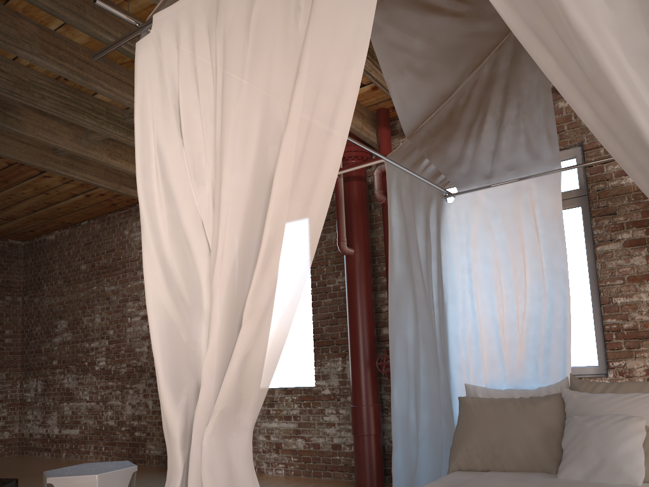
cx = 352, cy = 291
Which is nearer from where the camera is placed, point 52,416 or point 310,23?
point 310,23

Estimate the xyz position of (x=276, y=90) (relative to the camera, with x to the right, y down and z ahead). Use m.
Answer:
(-0.19, -0.49, 1.36)

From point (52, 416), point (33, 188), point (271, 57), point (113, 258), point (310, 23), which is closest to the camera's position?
point (310, 23)

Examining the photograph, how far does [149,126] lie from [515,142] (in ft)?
6.88

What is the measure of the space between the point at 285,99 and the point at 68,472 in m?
3.26

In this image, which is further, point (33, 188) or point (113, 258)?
point (113, 258)

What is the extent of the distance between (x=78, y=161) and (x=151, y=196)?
5.04 m

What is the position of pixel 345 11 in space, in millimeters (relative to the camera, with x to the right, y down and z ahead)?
(-19, -618, 1235)

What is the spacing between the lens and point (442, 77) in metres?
2.63

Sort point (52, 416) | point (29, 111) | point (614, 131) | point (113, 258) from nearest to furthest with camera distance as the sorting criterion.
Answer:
point (614, 131)
point (29, 111)
point (113, 258)
point (52, 416)

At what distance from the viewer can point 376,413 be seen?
489cm

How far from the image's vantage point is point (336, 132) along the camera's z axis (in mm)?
1285

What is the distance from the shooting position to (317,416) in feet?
18.1

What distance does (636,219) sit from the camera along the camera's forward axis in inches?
160

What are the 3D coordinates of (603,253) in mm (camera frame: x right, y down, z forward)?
(1869, -283, 4170)

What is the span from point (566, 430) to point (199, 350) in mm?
1917

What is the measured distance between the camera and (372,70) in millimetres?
4041

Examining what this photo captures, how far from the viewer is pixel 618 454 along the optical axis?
241 centimetres

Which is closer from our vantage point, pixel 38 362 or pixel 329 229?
pixel 329 229

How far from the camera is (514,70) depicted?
271 centimetres

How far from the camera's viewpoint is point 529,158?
3127 millimetres

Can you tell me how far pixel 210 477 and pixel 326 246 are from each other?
4364 millimetres

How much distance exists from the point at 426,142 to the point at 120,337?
230 inches
